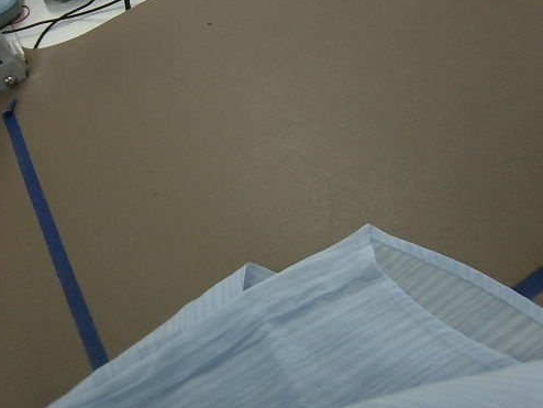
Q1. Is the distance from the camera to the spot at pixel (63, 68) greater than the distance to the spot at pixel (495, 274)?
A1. Yep.

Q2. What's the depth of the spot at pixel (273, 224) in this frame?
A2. About 31.3 centimetres from the camera.

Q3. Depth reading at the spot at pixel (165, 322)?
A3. Roughly 29.1 centimetres.

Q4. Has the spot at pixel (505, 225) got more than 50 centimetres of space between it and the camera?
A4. Nope.

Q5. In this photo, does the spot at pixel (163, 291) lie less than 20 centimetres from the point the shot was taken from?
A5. Nope.

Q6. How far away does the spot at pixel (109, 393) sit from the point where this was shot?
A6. Maybe 27.4 centimetres.

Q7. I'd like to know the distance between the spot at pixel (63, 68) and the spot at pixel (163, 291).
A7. Estimated: 24.9 centimetres.

